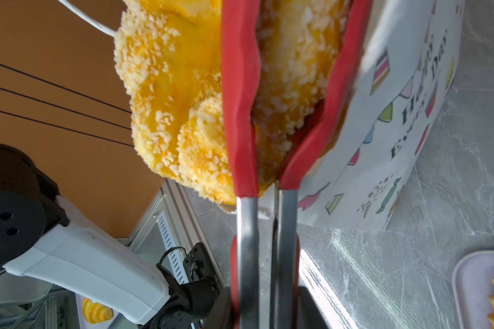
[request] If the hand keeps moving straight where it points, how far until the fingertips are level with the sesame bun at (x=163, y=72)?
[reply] 3.8 centimetres
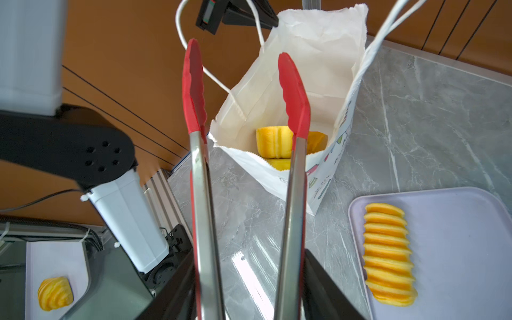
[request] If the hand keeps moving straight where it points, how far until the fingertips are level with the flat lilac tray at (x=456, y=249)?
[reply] 13.7 centimetres
